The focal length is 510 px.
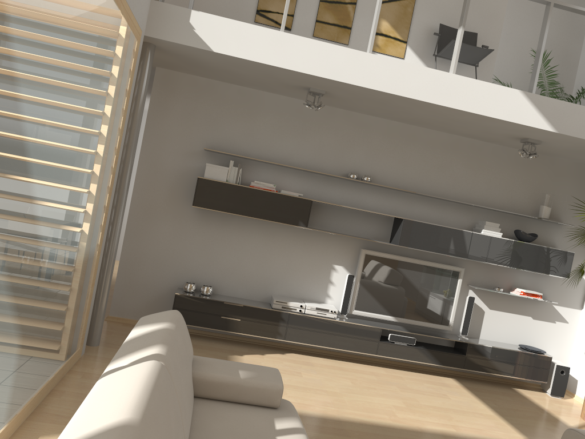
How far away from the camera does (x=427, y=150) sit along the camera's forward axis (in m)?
5.70

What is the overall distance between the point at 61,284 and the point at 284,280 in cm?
274

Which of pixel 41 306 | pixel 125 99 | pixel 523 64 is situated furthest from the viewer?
pixel 523 64

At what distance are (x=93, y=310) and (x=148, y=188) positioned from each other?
1.45 m

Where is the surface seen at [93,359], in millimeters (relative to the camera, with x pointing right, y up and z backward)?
(-1639, -1150, -4169)

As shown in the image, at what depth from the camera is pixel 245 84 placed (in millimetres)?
5295

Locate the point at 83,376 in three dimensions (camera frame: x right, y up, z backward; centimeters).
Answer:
(-156, -117, -378)

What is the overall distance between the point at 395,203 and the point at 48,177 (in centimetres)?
391

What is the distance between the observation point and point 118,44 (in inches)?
137

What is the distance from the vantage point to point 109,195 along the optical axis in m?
4.06

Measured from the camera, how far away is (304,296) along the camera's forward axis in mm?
5606

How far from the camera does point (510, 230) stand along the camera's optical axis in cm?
588

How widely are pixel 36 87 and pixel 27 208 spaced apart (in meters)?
0.58

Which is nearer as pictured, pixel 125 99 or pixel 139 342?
pixel 139 342

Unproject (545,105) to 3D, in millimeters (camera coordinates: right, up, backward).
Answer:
(2339, 1055, -4688)

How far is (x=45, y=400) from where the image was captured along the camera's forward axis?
10.8 feet

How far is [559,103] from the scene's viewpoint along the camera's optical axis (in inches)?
185

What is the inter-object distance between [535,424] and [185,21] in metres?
4.77

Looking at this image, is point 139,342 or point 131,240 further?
point 131,240

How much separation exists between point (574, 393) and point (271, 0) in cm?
562

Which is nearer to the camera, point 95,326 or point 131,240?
point 95,326

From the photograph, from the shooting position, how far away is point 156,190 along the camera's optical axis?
17.5 feet

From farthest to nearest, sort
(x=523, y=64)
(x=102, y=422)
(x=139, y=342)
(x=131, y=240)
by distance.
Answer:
(x=523, y=64) → (x=131, y=240) → (x=139, y=342) → (x=102, y=422)
